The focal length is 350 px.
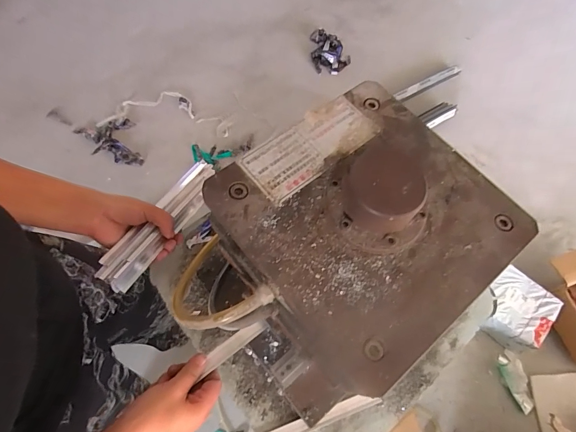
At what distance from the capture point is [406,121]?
363mm

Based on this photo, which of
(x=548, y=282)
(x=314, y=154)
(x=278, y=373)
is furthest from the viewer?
(x=548, y=282)

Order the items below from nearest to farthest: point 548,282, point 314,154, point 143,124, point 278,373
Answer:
point 314,154 → point 278,373 → point 548,282 → point 143,124

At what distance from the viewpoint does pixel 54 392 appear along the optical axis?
0.387 metres

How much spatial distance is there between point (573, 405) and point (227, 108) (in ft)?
6.377

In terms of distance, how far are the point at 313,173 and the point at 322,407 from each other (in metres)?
0.302

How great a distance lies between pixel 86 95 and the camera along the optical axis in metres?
1.833

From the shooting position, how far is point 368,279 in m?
0.286

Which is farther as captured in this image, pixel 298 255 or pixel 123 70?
pixel 123 70

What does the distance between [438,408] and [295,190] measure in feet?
4.405

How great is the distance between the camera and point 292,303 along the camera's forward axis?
276 mm

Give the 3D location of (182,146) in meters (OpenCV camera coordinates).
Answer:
(-0.487, -0.320, 1.626)

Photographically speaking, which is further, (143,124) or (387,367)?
(143,124)

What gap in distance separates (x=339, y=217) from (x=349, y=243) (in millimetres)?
23

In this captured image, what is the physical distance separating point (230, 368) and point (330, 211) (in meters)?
0.318

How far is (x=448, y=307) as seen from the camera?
11.17 inches

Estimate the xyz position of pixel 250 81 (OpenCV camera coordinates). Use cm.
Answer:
(-20.1, -72.7, 190.0)

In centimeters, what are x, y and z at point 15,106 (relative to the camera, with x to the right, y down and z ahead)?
(-132.9, -53.5, 172.2)

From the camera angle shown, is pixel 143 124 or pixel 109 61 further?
pixel 109 61

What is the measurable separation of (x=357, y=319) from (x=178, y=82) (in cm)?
189.7

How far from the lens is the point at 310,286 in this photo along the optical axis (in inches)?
11.03

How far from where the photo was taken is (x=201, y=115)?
1853 mm

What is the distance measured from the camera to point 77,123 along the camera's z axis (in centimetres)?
169.0
